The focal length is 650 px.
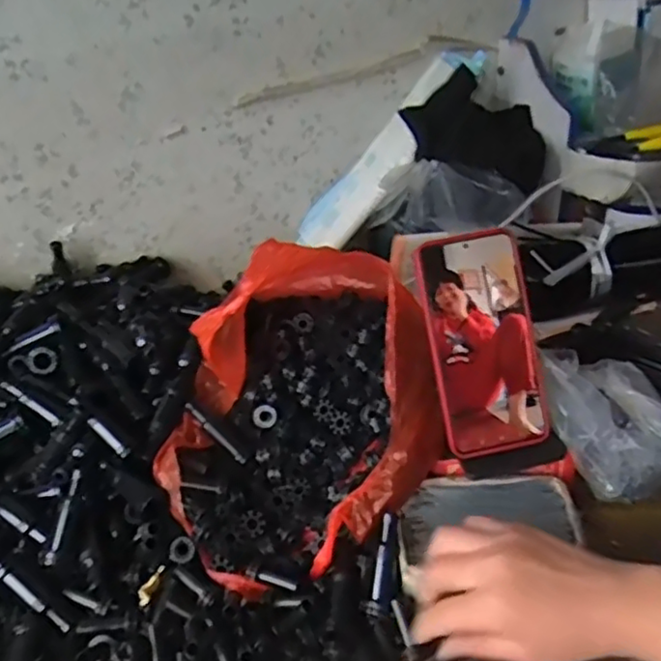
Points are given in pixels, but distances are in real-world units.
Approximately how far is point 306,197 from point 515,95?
1.049 ft

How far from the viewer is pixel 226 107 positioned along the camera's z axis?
702 mm

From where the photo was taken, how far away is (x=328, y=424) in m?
0.531

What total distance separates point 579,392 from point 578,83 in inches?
21.92

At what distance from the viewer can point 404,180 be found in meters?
0.753

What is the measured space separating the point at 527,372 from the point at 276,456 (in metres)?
0.204

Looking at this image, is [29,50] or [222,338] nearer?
[222,338]

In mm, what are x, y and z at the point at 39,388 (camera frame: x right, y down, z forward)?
(-255, 51, 570)

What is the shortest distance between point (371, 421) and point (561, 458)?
147 mm

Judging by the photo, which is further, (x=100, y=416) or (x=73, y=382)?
(x=73, y=382)

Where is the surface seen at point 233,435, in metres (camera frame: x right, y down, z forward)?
(-0.079, 0.085, 0.529)

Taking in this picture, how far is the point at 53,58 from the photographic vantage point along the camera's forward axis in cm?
60.2

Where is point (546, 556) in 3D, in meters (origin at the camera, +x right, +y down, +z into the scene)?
(0.123, 0.129, 0.372)

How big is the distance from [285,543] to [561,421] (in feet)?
0.756

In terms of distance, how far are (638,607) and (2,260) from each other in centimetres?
62.1

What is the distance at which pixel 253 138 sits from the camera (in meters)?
0.739

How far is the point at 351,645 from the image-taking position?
42.2cm

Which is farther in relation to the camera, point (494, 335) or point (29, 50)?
point (29, 50)

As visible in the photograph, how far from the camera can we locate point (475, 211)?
0.746 m

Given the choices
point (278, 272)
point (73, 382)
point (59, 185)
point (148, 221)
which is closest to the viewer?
point (278, 272)

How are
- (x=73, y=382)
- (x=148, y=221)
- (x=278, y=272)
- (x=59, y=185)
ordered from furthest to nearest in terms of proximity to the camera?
(x=148, y=221) > (x=59, y=185) > (x=73, y=382) > (x=278, y=272)

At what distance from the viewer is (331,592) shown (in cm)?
44.4

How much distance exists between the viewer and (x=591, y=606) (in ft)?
1.141
